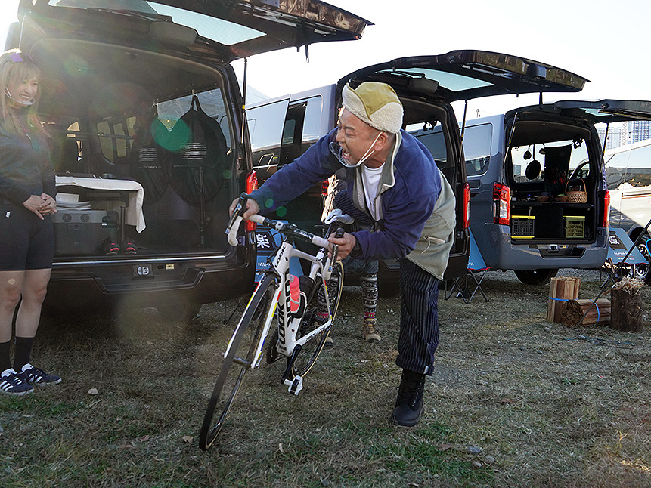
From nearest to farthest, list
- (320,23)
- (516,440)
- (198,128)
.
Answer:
(516,440), (320,23), (198,128)

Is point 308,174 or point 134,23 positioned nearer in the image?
point 308,174

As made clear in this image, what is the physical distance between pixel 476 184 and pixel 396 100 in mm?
3856

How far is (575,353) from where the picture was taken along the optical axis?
4.06 metres

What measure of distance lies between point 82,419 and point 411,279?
66.8 inches

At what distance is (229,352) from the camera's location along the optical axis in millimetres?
2249

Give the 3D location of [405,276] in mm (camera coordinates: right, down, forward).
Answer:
(396, 158, 2696)

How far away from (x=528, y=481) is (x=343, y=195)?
164cm

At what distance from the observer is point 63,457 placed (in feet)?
7.34

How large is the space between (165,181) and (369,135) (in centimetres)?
279

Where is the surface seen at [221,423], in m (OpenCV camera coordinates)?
(-0.44, 0.76, 2.32)

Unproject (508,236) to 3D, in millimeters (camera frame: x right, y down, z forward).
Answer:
(1908, -83, 5677)

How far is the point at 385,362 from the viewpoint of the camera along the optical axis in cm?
366

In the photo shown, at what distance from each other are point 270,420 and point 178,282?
123cm

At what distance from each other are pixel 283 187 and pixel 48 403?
1611mm

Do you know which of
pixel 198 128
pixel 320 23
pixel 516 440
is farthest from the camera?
pixel 198 128

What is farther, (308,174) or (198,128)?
(198,128)

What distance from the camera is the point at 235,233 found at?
2383mm

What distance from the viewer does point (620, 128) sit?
22.7 feet

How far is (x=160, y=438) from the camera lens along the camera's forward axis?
2.44m

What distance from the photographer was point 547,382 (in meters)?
3.36

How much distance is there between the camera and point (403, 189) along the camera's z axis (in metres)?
2.34

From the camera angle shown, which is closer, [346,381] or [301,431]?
[301,431]
